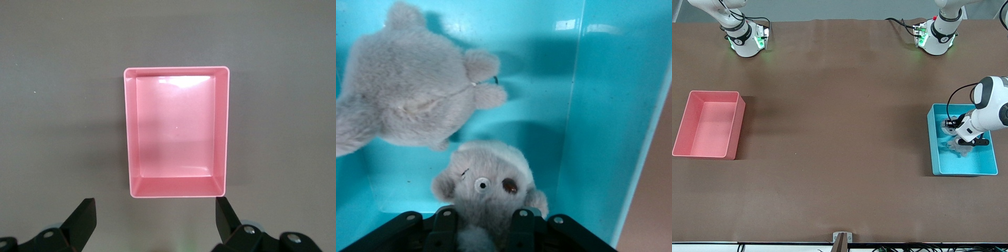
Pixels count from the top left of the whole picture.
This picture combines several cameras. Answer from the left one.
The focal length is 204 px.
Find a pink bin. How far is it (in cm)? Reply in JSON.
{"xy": [128, 132], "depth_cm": 49.5}
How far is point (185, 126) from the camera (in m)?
0.58
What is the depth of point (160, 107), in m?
0.57
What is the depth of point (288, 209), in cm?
62.4
